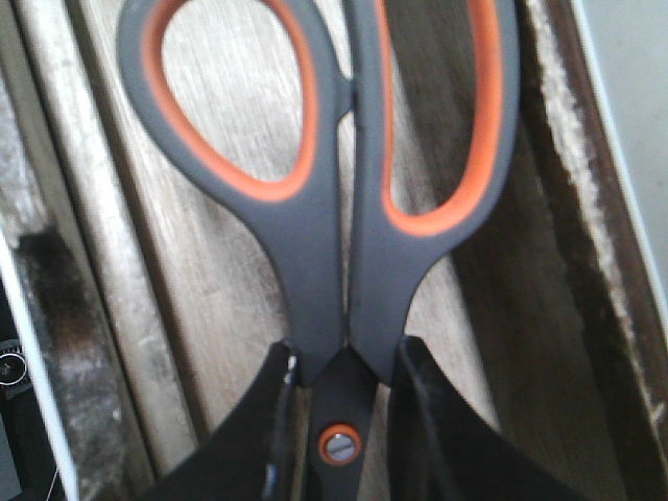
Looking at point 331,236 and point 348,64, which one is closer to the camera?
point 331,236

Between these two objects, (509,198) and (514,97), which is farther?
(509,198)

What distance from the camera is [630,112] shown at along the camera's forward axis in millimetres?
98

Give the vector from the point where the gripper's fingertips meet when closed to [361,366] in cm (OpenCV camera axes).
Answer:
(0.5, -0.2, 0.1)

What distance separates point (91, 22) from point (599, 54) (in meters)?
0.139

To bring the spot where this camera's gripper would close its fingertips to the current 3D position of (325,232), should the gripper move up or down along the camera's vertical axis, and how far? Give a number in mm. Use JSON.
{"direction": "up", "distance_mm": 33}

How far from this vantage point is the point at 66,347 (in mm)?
99

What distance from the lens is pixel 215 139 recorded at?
16.1 cm

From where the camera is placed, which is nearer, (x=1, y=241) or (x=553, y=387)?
(x=1, y=241)

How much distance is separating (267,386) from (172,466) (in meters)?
0.025

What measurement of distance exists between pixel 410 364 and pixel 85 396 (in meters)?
0.062

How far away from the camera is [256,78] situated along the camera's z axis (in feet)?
0.547

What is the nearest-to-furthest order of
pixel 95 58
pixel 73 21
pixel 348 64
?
pixel 73 21, pixel 95 58, pixel 348 64

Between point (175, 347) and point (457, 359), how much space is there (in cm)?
9.5

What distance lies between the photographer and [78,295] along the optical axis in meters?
0.100

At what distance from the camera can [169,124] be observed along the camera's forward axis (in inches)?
3.94

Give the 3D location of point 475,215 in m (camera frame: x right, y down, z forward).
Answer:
(0.030, -0.005, 0.112)

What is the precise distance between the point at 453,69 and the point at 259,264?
103 millimetres

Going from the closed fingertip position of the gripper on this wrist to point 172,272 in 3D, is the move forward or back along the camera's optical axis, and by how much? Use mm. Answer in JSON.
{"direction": "forward", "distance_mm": 38}

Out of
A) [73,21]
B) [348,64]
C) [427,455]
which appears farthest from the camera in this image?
[348,64]

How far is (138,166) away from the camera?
155 mm

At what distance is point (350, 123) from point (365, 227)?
0.075 m

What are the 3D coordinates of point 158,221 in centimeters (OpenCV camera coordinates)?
(-5.4, -0.5, 15.5)

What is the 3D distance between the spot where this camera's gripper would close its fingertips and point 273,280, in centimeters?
5.4

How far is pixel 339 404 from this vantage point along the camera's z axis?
0.120 meters

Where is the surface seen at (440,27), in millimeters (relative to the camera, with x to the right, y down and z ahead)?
(38, -79, 191)

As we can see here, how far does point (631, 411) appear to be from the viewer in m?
0.105
